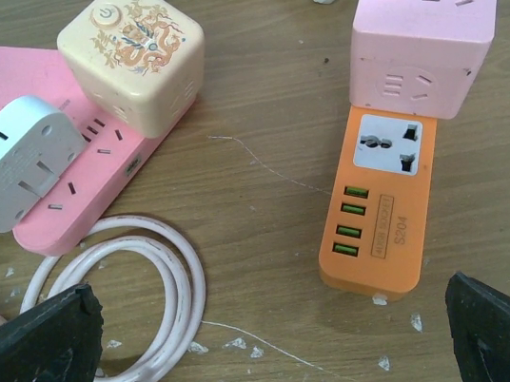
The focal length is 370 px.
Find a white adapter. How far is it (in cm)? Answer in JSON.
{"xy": [20, 153], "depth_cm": 16.9}
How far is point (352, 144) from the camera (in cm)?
20.8
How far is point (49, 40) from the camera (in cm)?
33.1
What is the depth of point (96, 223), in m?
0.238
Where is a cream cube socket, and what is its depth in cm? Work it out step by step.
Location: (132, 50)
Opposite edges: (78, 16), (195, 96)
Span in the image = √((195 - 78)² + (96 - 16)²) = 142 px
True span ≈ 7.4 cm
Distance = focal length · true span / span in the image = 370 · 7.4 / 142 = 19.3 cm
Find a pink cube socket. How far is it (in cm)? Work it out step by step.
Location: (424, 22)
Opposite edges: (353, 25), (494, 35)
Span in the image = √((494 - 353)² + (35 - 25)²) = 141 px
True span ≈ 5.8 cm
Distance = focal length · true span / span in the image = 370 · 5.8 / 141 = 15.2 cm
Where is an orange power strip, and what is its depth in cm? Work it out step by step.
Location: (371, 251)
Opposite edges: (331, 198), (426, 211)
Span in the image = √((426 - 331)² + (211 - 198)²) = 96 px
True span ≈ 4.8 cm
Distance = focal length · true span / span in the image = 370 · 4.8 / 96 = 18.5 cm
